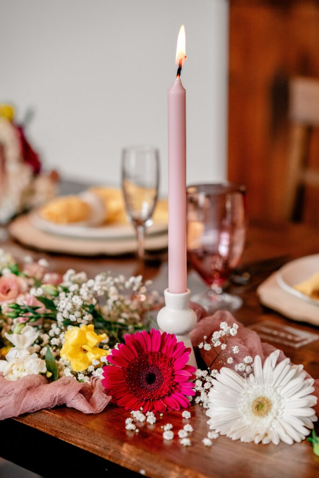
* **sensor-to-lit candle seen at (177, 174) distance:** 3.6 ft
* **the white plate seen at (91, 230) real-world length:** 0.8 ft
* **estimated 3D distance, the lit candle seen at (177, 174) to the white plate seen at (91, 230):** 2.1 ft
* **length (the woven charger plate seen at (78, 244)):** 0.9 ft
